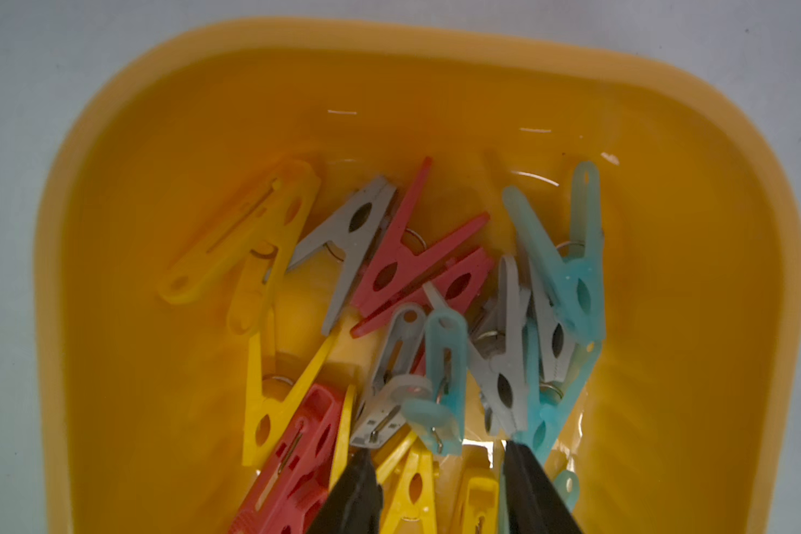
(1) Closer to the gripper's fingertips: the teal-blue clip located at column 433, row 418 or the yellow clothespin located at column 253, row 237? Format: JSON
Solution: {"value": "teal-blue clip"}
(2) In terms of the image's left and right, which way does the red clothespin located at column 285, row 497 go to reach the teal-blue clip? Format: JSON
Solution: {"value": "right"}
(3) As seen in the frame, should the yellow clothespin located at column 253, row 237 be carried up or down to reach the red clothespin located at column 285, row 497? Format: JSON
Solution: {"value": "down"}
